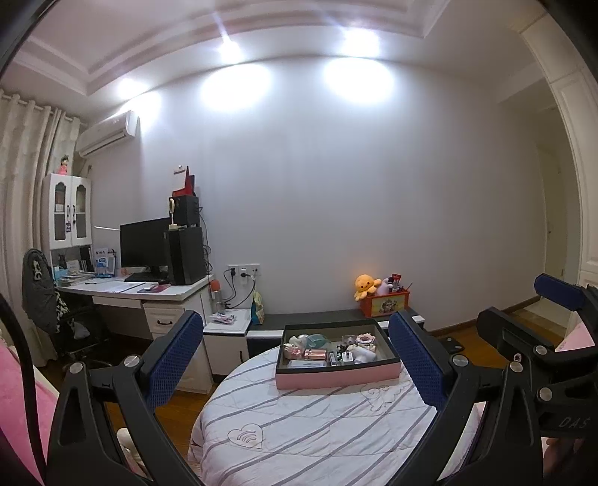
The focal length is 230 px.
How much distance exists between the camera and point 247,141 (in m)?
1.577

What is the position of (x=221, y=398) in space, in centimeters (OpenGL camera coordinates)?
(-15.2, -31.8, -38.8)

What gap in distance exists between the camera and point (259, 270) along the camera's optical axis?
5.389ft

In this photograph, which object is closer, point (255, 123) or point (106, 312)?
point (255, 123)

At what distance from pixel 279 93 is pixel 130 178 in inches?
58.42

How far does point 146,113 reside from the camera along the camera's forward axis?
1.571m

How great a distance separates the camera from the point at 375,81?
1.517 metres

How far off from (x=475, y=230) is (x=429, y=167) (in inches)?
28.35

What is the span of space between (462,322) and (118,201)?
3383 millimetres

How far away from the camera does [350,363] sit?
0.445m

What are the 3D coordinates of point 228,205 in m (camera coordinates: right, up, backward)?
(-0.472, 0.298, -1.610)

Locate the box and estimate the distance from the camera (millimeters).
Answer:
(338, 368), 423 millimeters

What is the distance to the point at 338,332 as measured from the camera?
642 mm

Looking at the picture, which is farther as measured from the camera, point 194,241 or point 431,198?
point 431,198

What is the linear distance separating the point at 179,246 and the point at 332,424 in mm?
1301

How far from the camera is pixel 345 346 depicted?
59.0 centimetres

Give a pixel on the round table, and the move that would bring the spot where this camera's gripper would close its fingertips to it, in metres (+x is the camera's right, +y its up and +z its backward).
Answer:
(318, 430), offset (0.042, -0.281, -0.171)

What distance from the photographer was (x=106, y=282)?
1425 mm

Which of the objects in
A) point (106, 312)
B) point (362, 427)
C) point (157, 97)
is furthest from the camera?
point (106, 312)
